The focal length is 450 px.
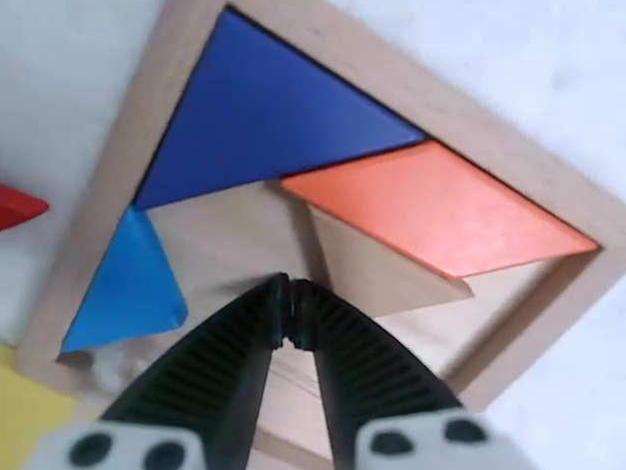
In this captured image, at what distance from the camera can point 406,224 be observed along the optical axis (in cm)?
10.9

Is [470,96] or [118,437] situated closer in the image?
[118,437]

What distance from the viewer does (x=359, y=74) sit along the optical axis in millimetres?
94

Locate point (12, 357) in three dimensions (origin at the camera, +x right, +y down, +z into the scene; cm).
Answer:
(-8.6, 3.5, 13.2)

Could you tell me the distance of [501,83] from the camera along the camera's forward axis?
0.096 metres

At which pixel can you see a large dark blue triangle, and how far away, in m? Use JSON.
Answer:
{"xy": [272, 127], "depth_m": 0.100}

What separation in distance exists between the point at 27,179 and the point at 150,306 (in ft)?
0.137

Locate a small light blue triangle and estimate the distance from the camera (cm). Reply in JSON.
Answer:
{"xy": [132, 287], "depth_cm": 11.9}

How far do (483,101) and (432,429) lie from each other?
6.8 cm

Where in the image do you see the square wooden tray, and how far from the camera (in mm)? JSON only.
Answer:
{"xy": [492, 127], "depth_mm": 98}

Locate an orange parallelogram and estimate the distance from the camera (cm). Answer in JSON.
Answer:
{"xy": [442, 206], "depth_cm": 10.6}

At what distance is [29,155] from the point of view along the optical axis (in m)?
0.105

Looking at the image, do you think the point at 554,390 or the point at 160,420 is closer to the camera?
the point at 160,420

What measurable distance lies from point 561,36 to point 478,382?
0.295ft

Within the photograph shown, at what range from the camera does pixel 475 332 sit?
0.414ft

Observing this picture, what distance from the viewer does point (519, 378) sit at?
128mm

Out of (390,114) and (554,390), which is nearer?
(390,114)

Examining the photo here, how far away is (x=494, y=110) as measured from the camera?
3.90 inches

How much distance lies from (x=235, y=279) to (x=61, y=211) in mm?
45

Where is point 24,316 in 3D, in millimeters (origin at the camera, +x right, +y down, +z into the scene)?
(-79, 22, 126)

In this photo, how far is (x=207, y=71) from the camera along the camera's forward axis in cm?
9.6
